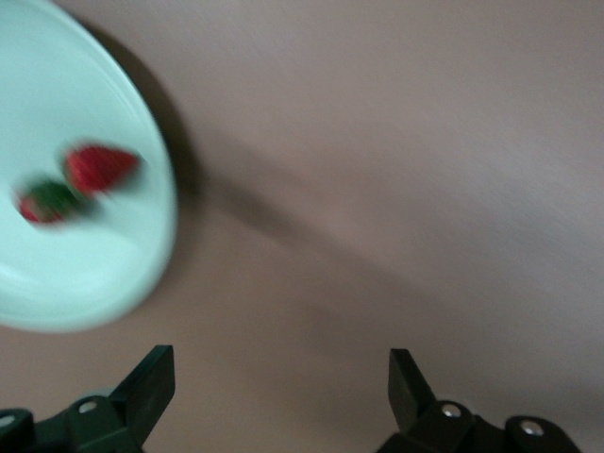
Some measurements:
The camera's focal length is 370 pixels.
Q1. Would moving the gripper left take it away from the pale mint-green round plate located at 72,276?
A1. no

Q2. To open up space between the gripper and the red strawberry located at 95,167, which way should the gripper move sideways?
A2. right

